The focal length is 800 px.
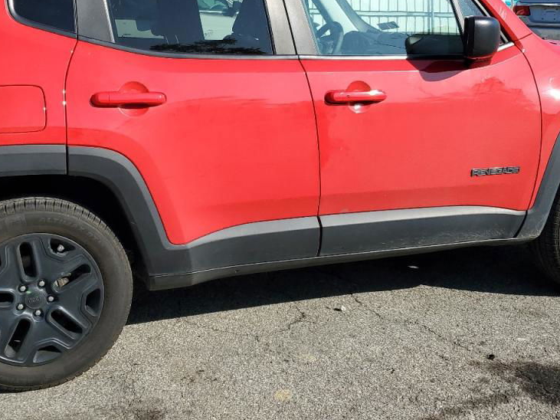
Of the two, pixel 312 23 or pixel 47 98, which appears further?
pixel 312 23

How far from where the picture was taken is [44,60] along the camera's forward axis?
2952mm

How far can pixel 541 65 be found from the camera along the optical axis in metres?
3.87

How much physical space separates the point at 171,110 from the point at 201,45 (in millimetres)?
337

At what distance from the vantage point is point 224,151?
3261 mm

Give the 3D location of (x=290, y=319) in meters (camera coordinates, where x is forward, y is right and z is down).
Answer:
(3.96, 0.05, 0.53)

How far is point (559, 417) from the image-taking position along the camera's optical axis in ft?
10.2

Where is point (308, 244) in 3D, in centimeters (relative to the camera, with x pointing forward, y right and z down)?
(352, 12, 15)

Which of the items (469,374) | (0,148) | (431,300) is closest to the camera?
(0,148)

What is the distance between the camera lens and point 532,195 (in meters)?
3.95

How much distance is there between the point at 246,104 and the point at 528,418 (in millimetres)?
1611

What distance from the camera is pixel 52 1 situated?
3.05m

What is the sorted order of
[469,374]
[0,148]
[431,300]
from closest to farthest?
[0,148] < [469,374] < [431,300]

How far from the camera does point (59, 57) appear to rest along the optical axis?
298cm

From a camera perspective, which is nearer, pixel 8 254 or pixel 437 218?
pixel 8 254

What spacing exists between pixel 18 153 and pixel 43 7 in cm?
60

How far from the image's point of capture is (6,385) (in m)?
3.12

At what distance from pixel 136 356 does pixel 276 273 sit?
1.23 m

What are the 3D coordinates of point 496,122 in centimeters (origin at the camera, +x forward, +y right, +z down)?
(377, 101, -41)

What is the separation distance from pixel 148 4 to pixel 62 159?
75cm

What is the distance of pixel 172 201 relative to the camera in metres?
3.21

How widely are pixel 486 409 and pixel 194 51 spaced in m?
1.81

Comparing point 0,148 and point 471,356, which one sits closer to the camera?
point 0,148
